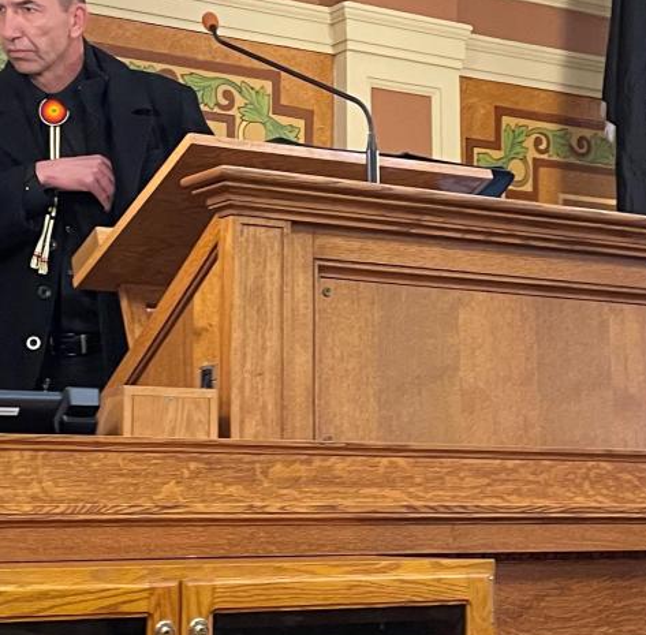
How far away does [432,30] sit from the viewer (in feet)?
16.6

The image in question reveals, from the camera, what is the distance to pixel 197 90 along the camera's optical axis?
471 centimetres

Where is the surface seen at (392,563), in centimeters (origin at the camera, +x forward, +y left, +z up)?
(197, -8, -27)

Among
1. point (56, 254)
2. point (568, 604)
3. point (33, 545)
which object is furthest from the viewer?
point (56, 254)

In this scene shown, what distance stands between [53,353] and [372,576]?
1595 millimetres

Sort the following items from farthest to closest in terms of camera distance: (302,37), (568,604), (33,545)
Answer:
(302,37), (568,604), (33,545)

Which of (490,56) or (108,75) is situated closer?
(108,75)

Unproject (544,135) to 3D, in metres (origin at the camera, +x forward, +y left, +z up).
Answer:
(5.39, -0.68, 0.56)

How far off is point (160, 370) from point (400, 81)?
2.72 m

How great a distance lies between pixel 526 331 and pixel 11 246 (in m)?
1.34

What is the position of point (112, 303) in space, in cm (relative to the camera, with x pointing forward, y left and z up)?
(341, 41, 3)

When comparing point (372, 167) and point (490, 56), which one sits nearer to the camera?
point (372, 167)

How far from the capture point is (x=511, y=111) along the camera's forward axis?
5319mm

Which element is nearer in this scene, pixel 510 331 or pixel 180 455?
pixel 180 455

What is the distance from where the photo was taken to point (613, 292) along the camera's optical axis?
2496 mm

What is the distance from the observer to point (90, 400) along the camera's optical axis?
2.23 meters

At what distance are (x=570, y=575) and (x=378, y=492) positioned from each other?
0.30 metres

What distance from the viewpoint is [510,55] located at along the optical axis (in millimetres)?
5324

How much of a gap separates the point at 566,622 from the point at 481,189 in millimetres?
711

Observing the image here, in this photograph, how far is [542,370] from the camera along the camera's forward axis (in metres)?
2.40

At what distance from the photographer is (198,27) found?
15.6 ft

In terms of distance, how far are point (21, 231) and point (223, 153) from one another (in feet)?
3.69

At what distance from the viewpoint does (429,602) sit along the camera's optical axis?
198 cm
